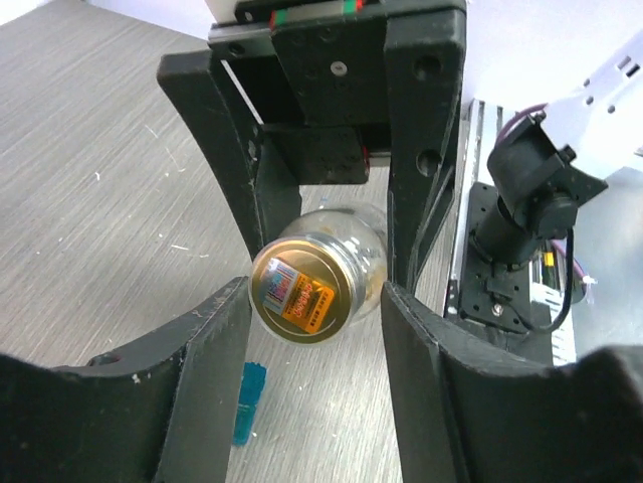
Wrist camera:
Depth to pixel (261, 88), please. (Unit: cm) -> About 16.1 cm.
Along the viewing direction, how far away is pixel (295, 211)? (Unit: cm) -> About 20.3 cm.
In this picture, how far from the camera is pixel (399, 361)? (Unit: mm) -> About 116 mm.
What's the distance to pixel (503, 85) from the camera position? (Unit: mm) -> About 608 mm.
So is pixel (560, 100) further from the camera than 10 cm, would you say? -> Yes.
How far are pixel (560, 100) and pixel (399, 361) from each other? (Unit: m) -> About 0.298 m.
